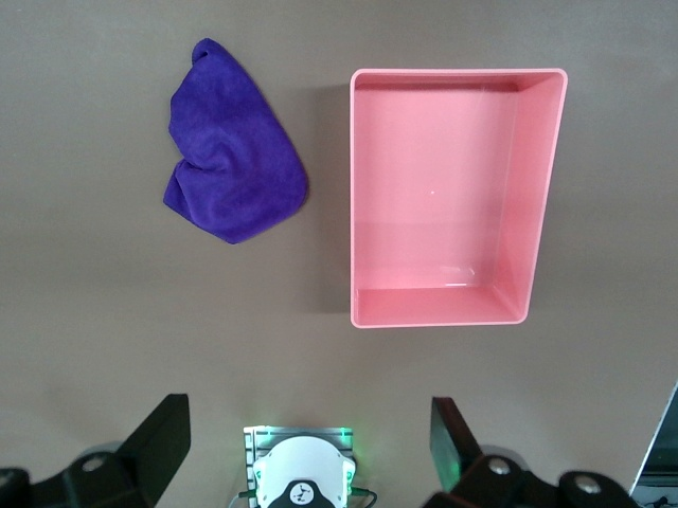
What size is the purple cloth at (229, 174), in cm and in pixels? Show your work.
True size ≈ 21.3 cm
Edge pixels: (177, 90), (263, 230)
Apparent size = √((263 − 177)² + (230 − 90)²) = 164 px
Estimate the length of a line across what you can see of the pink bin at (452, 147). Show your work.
True size ≈ 25.1 cm
Edge pixels: (352, 198), (546, 198)
Apparent size = 546 − 352 = 194 px
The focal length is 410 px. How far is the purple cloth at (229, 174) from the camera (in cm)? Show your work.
Depth = focal length × true size / apparent size = 410 × 21.3 / 164 = 53.2 cm
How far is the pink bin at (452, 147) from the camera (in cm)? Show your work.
Depth = focal length × true size / apparent size = 410 × 25.1 / 194 = 53.0 cm
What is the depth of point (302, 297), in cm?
64.6
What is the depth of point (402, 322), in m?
0.555
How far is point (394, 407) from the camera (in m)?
0.731
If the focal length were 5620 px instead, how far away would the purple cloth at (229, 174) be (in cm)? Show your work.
Depth = focal length × true size / apparent size = 5620 × 21.3 / 164 = 729.9 cm
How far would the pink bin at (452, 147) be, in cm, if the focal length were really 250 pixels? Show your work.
Depth = focal length × true size / apparent size = 250 × 25.1 / 194 = 32.3 cm
